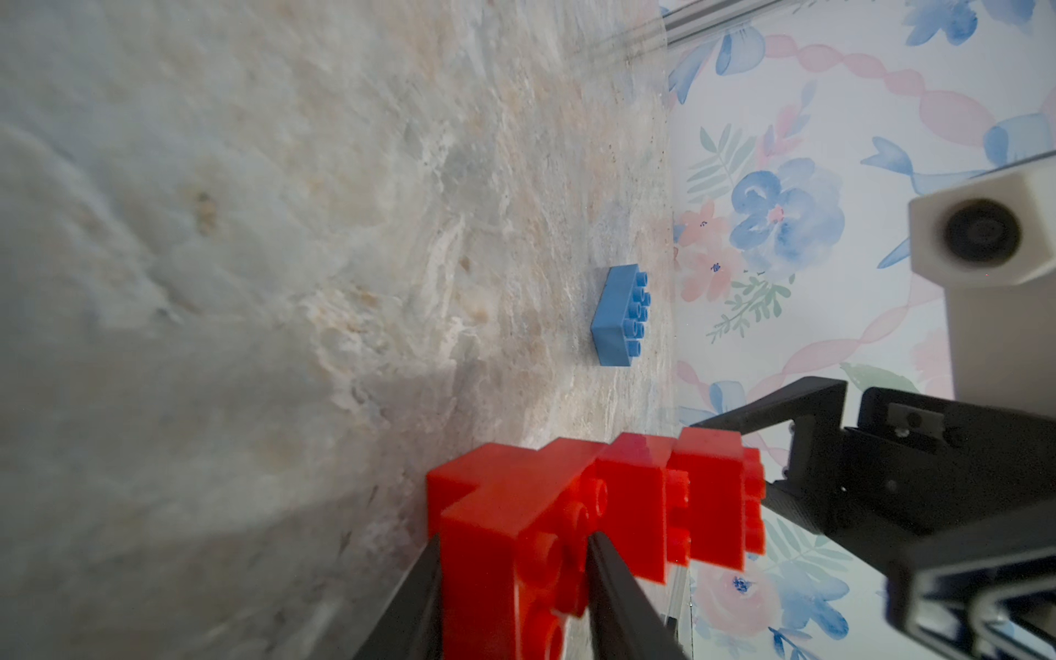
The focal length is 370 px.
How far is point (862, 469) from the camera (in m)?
0.17
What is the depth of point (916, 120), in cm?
44.7
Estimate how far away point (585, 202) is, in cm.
22.1
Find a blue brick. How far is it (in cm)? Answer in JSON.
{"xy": [617, 328], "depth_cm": 21.7}
